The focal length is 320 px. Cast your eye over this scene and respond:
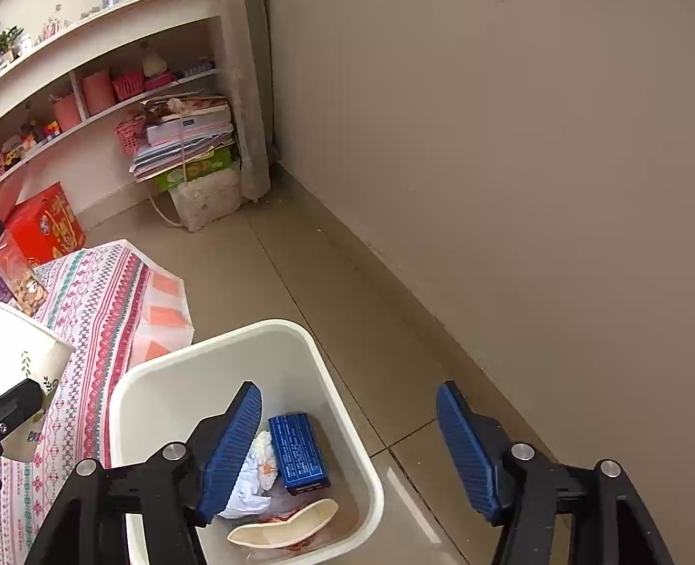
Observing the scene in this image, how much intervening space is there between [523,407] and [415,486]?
0.667 feet

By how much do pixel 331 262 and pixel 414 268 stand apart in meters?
0.277

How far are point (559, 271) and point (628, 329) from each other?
100 mm

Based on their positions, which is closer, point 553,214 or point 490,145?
point 553,214

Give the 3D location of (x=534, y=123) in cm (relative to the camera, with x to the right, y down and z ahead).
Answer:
(18.5, -16.2, 25.6)

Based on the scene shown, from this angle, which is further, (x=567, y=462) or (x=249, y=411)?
(x=567, y=462)

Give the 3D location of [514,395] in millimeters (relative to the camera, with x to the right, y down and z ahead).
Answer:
(244, 161, 404)

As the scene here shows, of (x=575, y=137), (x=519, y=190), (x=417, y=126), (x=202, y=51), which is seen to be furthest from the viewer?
(x=202, y=51)

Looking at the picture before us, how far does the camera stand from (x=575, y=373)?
298 mm

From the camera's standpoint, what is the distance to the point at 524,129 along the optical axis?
10.64 inches

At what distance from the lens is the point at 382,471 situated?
1.423ft

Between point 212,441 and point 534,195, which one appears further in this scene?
point 534,195

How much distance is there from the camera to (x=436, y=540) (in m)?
0.347

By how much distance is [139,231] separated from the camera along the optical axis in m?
0.961

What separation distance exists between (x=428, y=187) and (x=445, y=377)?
1.077 feet

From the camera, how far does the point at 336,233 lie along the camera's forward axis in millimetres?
801

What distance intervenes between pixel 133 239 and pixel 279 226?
1.785 feet

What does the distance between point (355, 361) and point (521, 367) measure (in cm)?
30.0

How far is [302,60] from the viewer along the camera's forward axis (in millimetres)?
622

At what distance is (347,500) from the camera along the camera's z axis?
346 millimetres

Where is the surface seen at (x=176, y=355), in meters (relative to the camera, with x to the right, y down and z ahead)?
(-0.173, 0.071, 0.289)

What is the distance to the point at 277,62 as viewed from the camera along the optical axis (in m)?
0.739

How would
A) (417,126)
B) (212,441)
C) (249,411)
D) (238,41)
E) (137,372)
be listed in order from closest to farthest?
(212,441) < (249,411) < (137,372) < (417,126) < (238,41)
